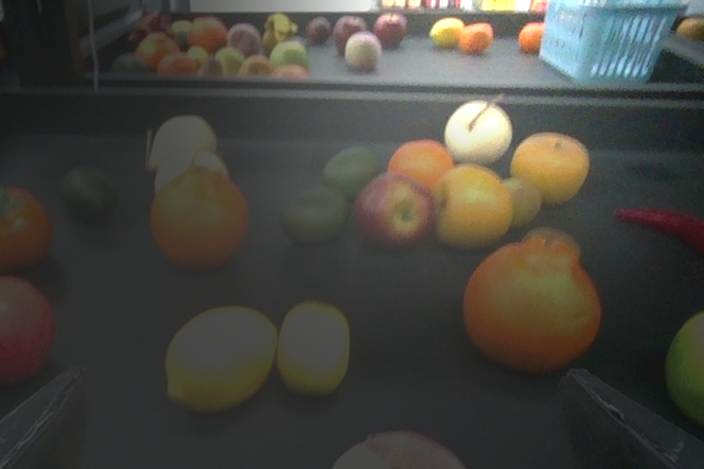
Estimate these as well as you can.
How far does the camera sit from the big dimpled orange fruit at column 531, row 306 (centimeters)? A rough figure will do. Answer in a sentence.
The camera is 42cm from the big dimpled orange fruit at column 531, row 306.
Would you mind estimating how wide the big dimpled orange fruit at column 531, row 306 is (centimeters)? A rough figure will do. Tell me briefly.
Around 10cm across.
